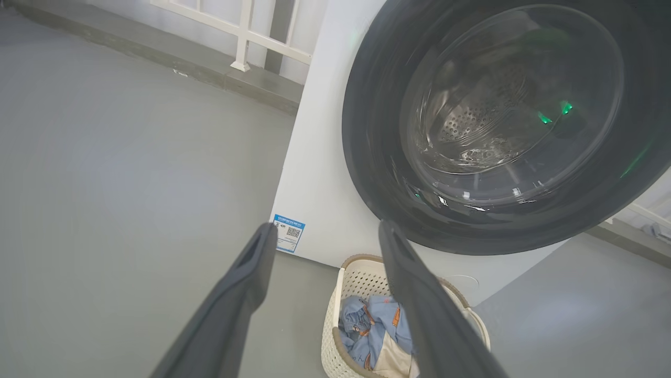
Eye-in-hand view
Query: How far off is point 368,83 from whoever took this picture (centimetres)? Leave out the unit.
Result: 32.8
Query: How far off is point 515,32 from whoever took this picture (centimetres)? Leave out the unit.
Result: 32.5
Query: How far off is point 135,27 from whoever took this picture (centimetres)? Leave out the unit.
Result: 98.1
